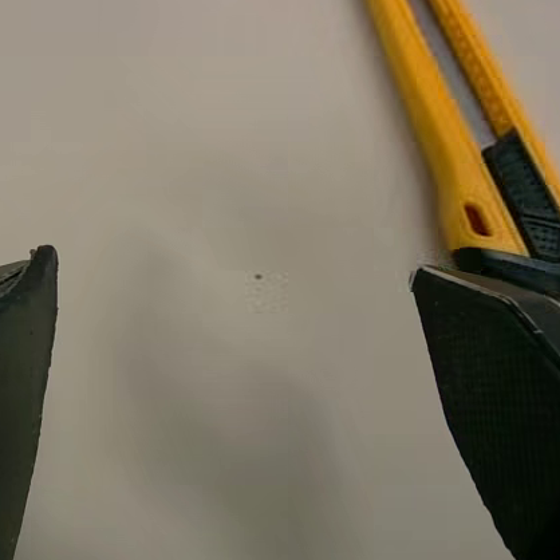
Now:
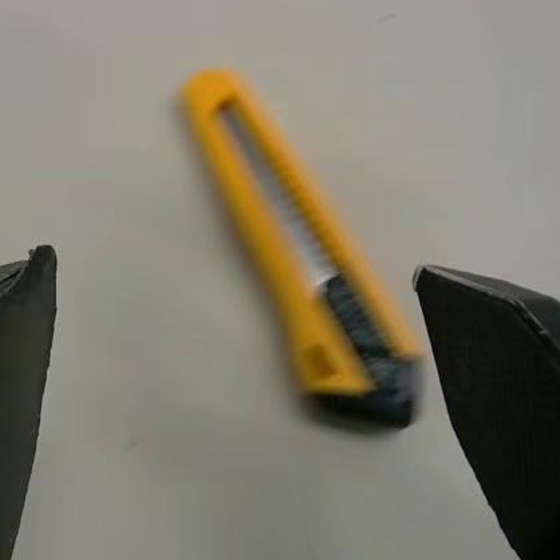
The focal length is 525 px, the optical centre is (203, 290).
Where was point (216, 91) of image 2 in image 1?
out of view
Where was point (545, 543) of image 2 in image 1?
on the gripper
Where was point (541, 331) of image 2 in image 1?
on the gripper
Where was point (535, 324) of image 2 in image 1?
on the gripper
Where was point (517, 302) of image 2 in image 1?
on the gripper
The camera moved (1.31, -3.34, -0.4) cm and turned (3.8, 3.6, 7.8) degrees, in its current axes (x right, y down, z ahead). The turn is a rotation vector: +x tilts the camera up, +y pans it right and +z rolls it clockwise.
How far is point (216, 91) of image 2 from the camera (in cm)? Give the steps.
Match in image 1: out of view, so can't triangulate
Depth ≈ 20.3 cm
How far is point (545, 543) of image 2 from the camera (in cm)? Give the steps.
Match in image 1: it moves with the camera, so can't triangulate
Depth ≈ 6.6 cm
